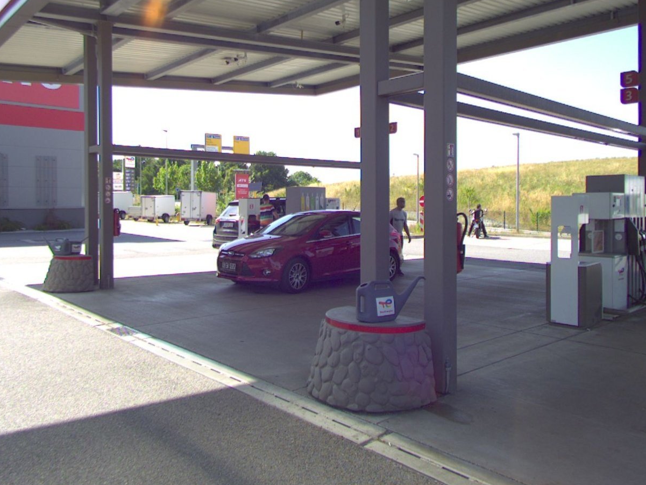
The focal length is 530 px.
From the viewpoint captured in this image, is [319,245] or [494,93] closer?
[494,93]

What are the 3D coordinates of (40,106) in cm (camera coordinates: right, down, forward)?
(-1471, -675, 2637)

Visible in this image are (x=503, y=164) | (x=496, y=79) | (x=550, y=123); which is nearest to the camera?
(x=496, y=79)

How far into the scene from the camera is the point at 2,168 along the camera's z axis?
25.4 meters

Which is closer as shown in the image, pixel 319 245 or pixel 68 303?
pixel 68 303

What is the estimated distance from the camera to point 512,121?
6.73 m

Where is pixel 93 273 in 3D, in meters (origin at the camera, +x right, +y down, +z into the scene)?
(-4.06, 0.53, 9.22)

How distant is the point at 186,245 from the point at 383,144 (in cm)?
1641

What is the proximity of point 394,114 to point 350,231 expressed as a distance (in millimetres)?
5917

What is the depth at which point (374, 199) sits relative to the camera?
4.88 metres

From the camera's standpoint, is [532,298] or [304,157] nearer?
[532,298]

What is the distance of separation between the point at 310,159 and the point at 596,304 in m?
7.33

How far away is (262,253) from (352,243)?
196cm

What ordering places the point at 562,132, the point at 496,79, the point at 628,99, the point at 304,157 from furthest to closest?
1. the point at 304,157
2. the point at 628,99
3. the point at 562,132
4. the point at 496,79

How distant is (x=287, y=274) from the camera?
30.3 ft

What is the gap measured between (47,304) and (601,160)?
68871 millimetres

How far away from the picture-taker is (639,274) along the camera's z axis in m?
8.34

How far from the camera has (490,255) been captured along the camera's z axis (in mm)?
17853

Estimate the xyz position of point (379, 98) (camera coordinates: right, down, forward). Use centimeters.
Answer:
(50, -125, 479)

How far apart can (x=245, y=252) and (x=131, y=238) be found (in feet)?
52.0

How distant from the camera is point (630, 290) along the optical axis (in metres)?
7.97

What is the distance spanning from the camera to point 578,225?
278 inches

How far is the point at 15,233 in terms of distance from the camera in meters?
24.8
